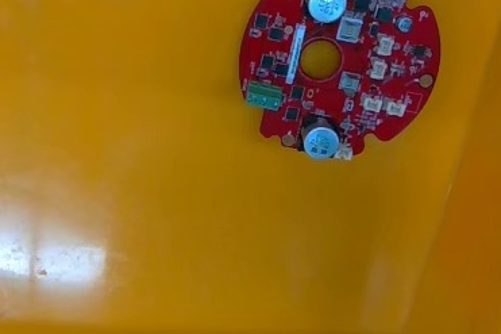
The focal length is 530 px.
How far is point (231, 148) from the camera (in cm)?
26.9
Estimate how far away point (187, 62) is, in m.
0.252
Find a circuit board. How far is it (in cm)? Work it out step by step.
Pixel: (388, 64)
Endpoints: (241, 43), (437, 77)
Apparent span = √((437 − 241)² + (77 − 43)²) = 199 px
Physical span ≈ 9.2 cm
Depth = focal length × physical span / apparent span = 530 × 9.2 / 199 = 24.5 cm
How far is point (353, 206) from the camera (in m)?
0.285
